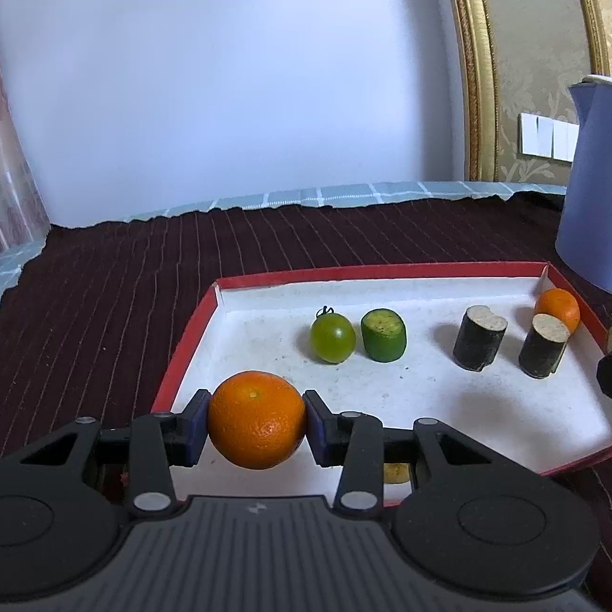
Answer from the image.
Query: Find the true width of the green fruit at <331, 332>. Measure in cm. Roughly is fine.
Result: 3 cm wide.
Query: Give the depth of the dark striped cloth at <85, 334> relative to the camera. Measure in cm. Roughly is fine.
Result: 33 cm from the camera.
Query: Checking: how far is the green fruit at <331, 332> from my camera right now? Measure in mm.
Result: I'd say 232 mm.
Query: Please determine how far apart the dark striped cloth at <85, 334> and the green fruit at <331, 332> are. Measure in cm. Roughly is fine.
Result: The distance is about 24 cm.
